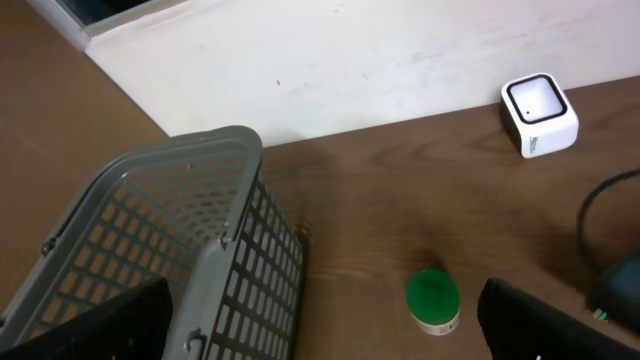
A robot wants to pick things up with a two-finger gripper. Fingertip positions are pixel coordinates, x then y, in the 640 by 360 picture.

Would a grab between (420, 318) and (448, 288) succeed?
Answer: No

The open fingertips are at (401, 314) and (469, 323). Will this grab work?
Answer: Yes

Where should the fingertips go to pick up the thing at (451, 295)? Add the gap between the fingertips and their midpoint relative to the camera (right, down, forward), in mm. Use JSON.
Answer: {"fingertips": [[402, 308], [466, 297]], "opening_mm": 84, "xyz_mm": [150, 164, 433]}

